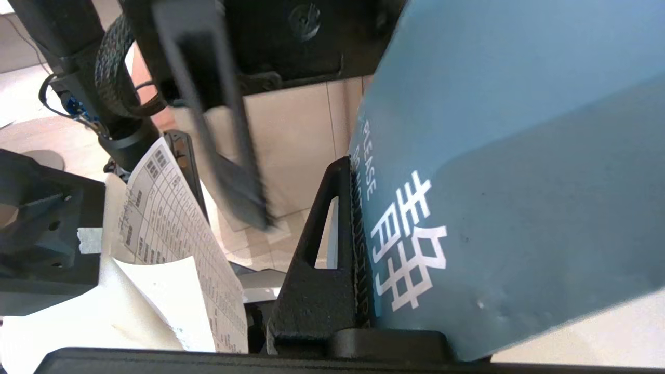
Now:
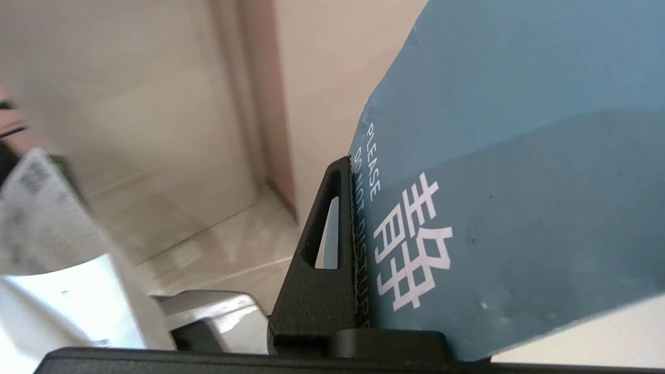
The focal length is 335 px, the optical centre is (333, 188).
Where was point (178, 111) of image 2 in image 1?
[290, 99]
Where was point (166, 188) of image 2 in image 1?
[269, 169]
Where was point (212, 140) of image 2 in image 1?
[317, 129]
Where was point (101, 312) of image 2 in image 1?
[184, 309]
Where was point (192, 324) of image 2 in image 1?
[270, 303]
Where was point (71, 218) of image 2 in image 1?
[180, 202]
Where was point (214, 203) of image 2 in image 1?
[310, 189]
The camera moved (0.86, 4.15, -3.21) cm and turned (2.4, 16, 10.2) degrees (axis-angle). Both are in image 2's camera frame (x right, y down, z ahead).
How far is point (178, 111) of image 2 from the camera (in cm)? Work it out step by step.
In image 1: (290, 99)
Lens distortion: small
Corrected for the turn = (290, 99) rotated by (-2.4, -16, -10.2) degrees = (174, 125)
Parallax in y = 125 − 111 = 14 px
Pixels from centre = 125 − 188 = -63 px
Depth = (focal length × move down − pixels from centre × move ahead) ÷ parallax = (335 × 4.15 − (-63) × (-3.21)) ÷ 14 = (1390.25 − 202.23) ÷ 14 = 1188.02 ÷ 14 = 84.9 cm
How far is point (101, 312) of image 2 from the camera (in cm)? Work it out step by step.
In image 1: (184, 309)
Lens distortion: small
Corrected for the turn = (184, 309) rotated by (-2.4, -16, -10.2) degrees = (81, 388)
Parallax in y = 388 − 312 = 76 px
Pixels from centre = 388 − 188 = 200 px
Depth = (focal length × move down − pixels from centre × move ahead) ÷ parallax = (335 × 4.15 − 200 × (-3.21)) ÷ 76 = (1390.25 − (-642)) ÷ 76 = 2032.25 ÷ 76 = 26.7 cm
